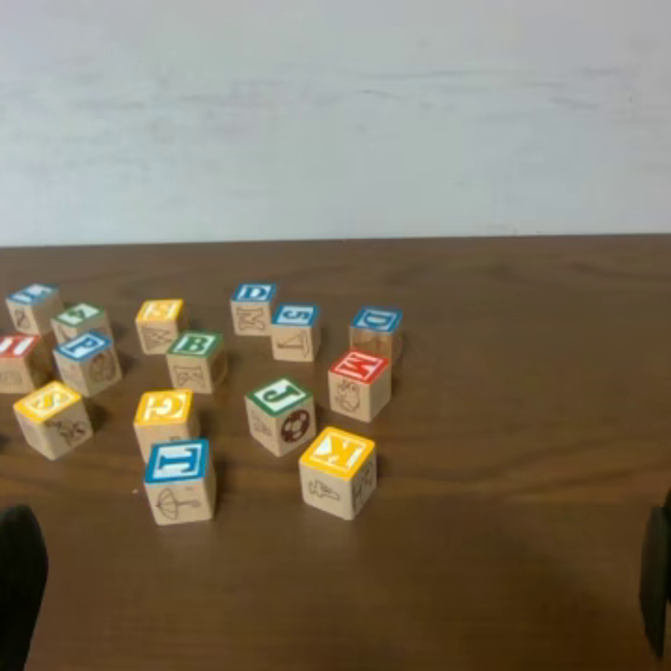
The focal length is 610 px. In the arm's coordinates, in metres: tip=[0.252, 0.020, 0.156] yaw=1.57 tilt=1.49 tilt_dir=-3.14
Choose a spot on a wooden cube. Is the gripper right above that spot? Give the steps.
Wooden cube: at (179, 472)
Going straight down, the gripper lands: below the picture
Gap right in the picture ≈ -0.087 m
Gap up in the picture ≈ 0.163 m
Picture right, in the arm's axes = (cos(yaw), sin(yaw)) = (cos(1.57), sin(1.57)) = (0.001, 1.000)
Picture up, in the arm's axes = (-sin(yaw), cos(yaw)) = (-1.000, 0.001)
Move = gap right × picture right + gap up × picture up = -0.087 × (0.001, 1.000) + 0.163 × (-1.000, 0.001) = (-0.163, -0.087) m
Goal = tip + move = (0.252, 0.020) + (-0.163, -0.087) = (0.089, -0.067) m
Length of the move = √((-0.163)² + (-0.087)²) = 0.185 m
Lined up (within 0.02 m)? 0.185 ≥ 0.02, so no
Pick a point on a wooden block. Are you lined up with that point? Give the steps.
Wooden block: at (278, 403)
Going straight down, the gripper lands: below the picture
Gap right in the picture ≈ -0.042 m
Gap up in the picture ≈ 0.216 m
Picture right, in the arm's axes = (cos(yaw), sin(yaw)) = (cos(1.57), sin(1.57)) = (0.001, 1.000)
Picture up, in the arm's axes = (-sin(yaw), cos(yaw)) = (-1.000, 0.001)
Move = gap right × picture right + gap up × picture up = -0.042 × (0.001, 1.000) + 0.216 × (-1.000, 0.001) = (-0.216, -0.042) m
Goal = tip + move = (0.252, 0.020) + (-0.216, -0.042) = (0.036, -0.022) m
Length of the move = √((-0.216)² + (-0.042)²) = 0.220 m
Lined up (within 0.02 m)? 0.220 ≥ 0.02, so no
